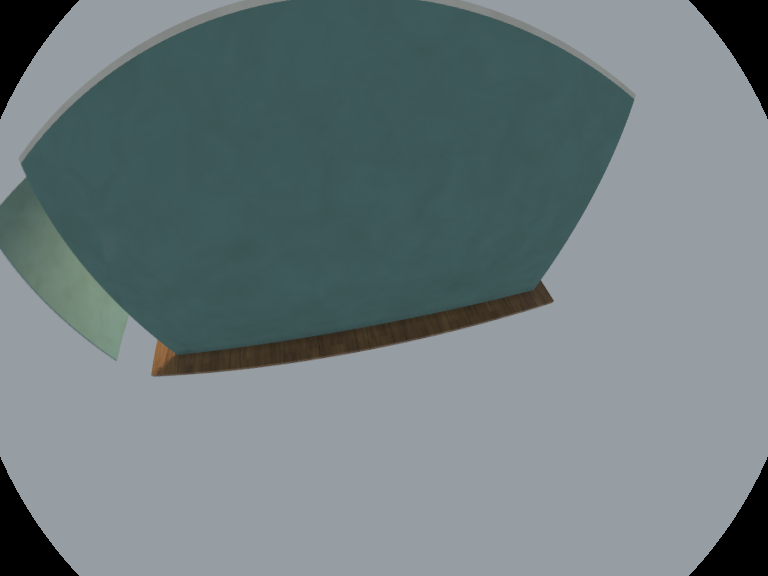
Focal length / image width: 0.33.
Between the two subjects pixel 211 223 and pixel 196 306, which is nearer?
pixel 211 223

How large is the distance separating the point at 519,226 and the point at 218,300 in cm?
265.2

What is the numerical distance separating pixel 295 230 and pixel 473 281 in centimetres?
179.6

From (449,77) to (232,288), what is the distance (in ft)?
6.610

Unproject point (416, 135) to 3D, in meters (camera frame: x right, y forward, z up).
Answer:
(0.175, 1.184, 0.821)

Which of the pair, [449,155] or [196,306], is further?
[196,306]

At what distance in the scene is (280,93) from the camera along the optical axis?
84.2 cm

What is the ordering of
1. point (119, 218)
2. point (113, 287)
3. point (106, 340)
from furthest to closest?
point (106, 340)
point (113, 287)
point (119, 218)

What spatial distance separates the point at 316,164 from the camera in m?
1.195

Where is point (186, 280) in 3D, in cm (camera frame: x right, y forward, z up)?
(-150.9, 152.2, 5.7)

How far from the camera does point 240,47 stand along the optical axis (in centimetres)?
59.7

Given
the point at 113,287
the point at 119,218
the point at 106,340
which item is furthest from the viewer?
the point at 106,340

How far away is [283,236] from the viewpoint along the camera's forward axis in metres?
1.508

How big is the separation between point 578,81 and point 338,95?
157.2 centimetres

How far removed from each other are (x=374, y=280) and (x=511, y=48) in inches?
76.16

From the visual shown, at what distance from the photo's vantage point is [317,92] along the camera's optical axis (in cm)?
89.0

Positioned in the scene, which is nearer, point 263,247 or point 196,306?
point 263,247

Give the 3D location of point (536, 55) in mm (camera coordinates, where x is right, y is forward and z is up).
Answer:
(864, 802, 1317)

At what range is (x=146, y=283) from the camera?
1392mm

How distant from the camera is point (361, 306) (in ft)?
7.698

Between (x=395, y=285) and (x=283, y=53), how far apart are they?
189.1 cm

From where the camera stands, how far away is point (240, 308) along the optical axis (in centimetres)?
194.0

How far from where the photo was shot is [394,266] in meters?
2.008
